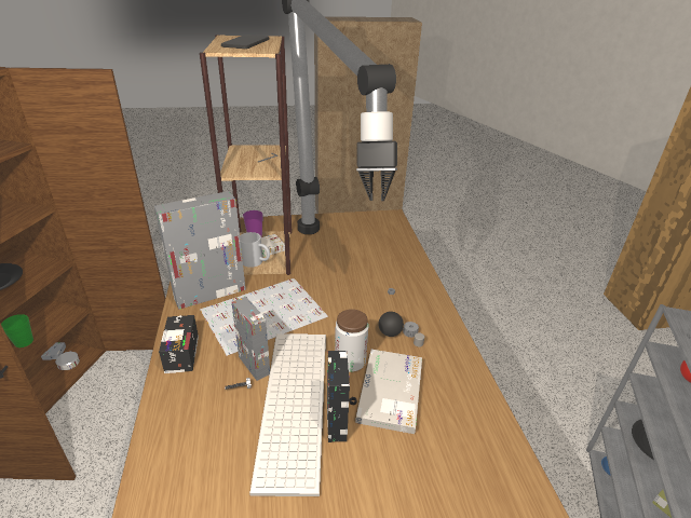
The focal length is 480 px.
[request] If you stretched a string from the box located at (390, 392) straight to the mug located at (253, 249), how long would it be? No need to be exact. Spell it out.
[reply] sixty-four centimetres
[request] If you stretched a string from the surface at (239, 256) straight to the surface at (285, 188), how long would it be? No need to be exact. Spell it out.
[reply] twenty-three centimetres
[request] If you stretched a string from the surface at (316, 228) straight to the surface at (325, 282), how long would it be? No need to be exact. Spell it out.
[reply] thirty centimetres
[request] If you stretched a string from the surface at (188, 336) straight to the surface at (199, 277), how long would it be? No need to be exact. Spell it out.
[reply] twenty-two centimetres
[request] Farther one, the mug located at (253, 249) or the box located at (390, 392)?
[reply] the mug
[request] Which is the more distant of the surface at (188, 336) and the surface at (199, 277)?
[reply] the surface at (199, 277)
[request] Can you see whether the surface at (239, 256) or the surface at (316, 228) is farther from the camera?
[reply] the surface at (316, 228)
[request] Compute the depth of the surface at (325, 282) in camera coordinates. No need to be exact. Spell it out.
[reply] one hundred forty-seven centimetres
